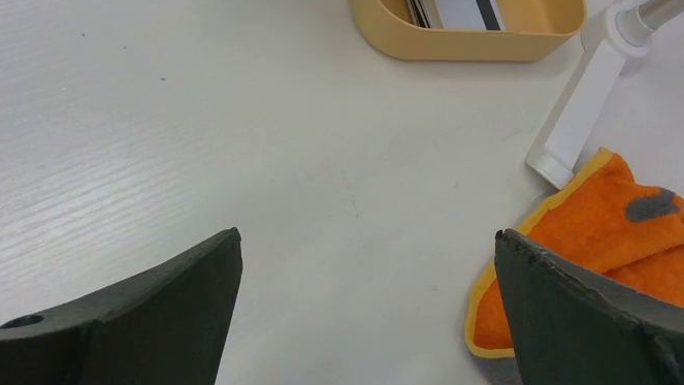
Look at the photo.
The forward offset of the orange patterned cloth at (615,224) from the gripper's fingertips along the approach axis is 10 centimetres.
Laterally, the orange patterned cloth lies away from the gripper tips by 18 centimetres to the right.
